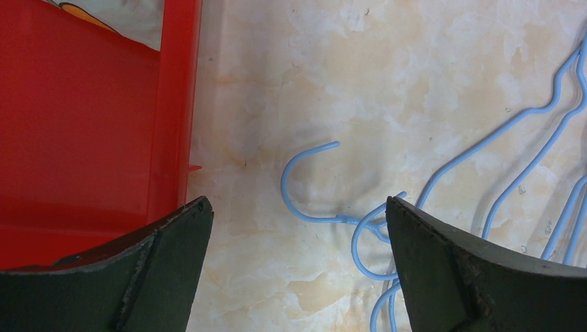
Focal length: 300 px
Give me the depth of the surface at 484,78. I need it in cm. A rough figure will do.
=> 22
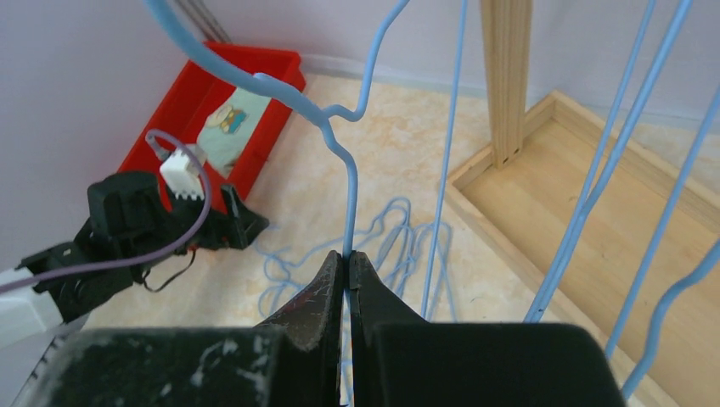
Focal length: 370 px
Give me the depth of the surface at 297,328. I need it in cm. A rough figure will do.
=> 7
